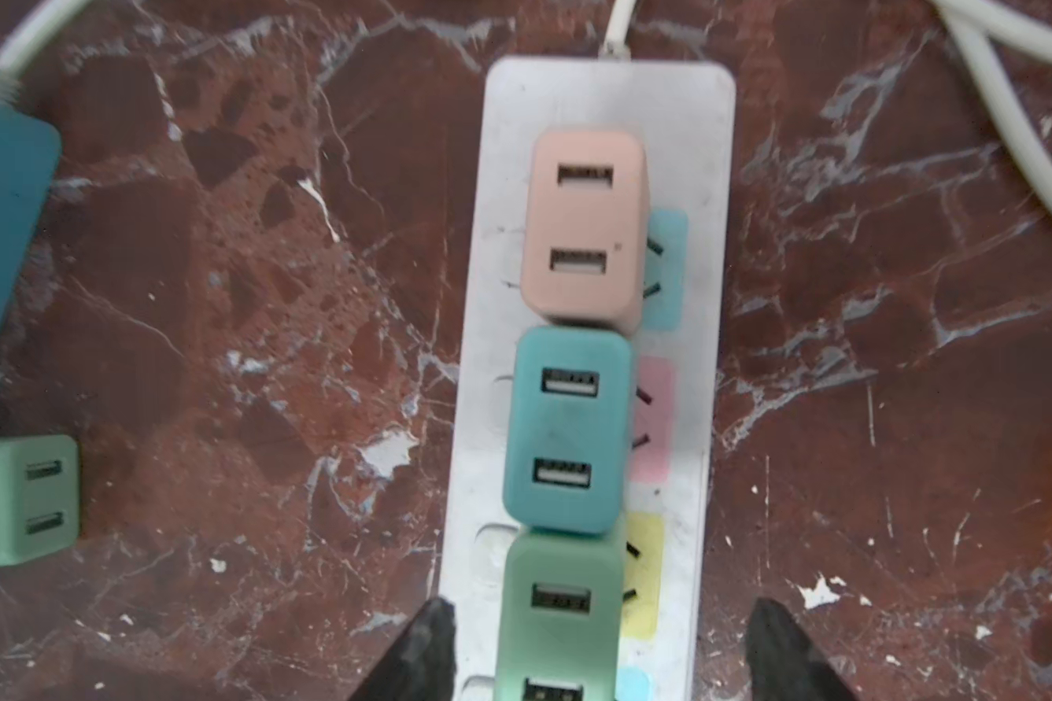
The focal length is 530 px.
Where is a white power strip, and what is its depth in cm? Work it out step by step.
Position in the image: (663, 101)
Opposite edges: (456, 417), (711, 436)
Size in pixels = sqrt((711 - 456)**2 + (436 - 417)**2) = 256 px
Physical size ~ 7.8 cm
Distance = focal length * physical size / size in pixels = 530 * 7.8 / 256 = 16.1 cm
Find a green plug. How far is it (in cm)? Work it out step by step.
Position in the image: (563, 573)
Opposite edges: (499, 626), (618, 636)
Size in pixels = sqrt((618 - 499)**2 + (636 - 626)**2) = 119 px
Physical size ~ 2.5 cm
Distance = focal length * physical size / size in pixels = 530 * 2.5 / 119 = 11.1 cm
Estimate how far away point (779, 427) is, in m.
0.18
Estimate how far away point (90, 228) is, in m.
0.21
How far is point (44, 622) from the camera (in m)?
0.21
